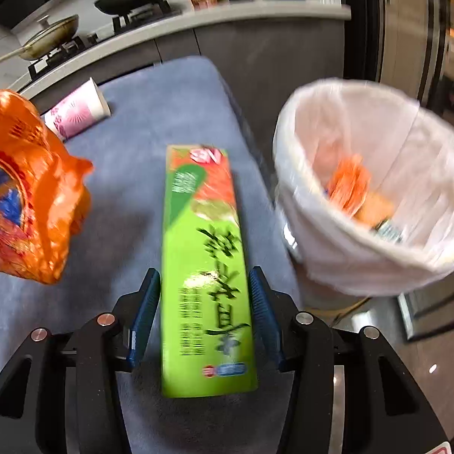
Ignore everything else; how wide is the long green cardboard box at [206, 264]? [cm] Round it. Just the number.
4
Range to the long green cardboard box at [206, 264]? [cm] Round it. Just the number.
10
